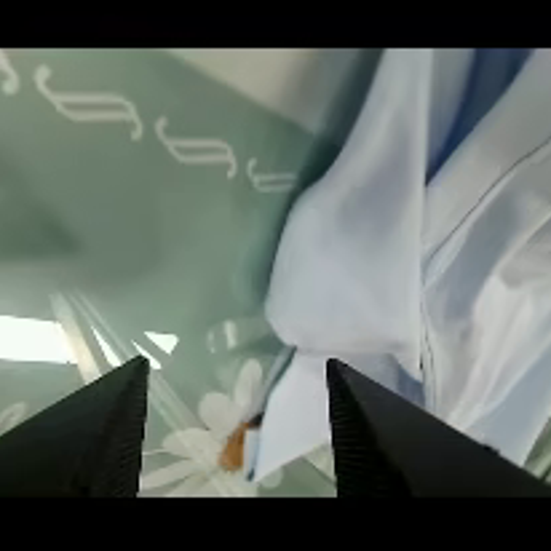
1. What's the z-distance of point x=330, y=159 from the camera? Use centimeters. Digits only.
21.7
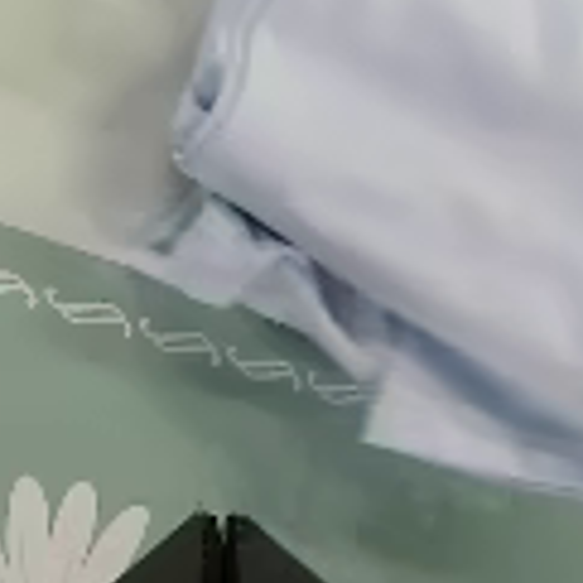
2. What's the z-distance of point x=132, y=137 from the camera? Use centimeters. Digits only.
38.1
